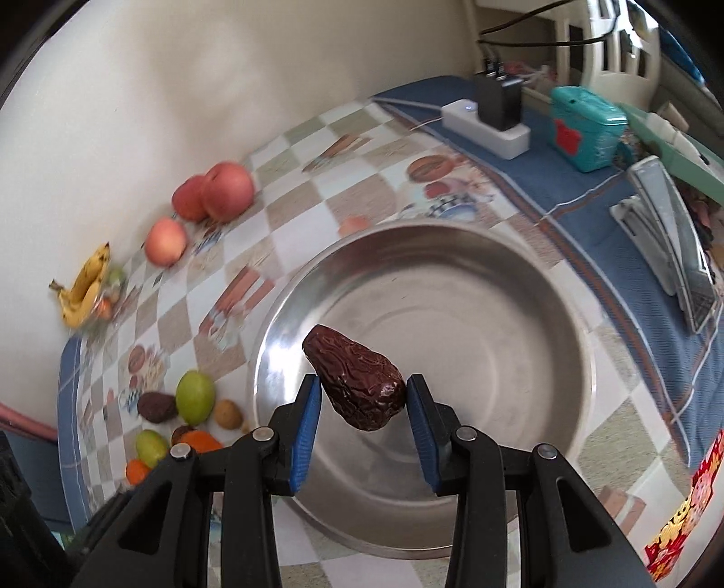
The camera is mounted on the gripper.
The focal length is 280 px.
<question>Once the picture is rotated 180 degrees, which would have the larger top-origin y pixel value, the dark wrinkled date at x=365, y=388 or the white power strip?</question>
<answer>the white power strip</answer>
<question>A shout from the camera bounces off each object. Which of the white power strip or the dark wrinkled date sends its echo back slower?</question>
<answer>the white power strip</answer>
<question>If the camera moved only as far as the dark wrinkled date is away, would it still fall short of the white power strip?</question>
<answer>yes</answer>
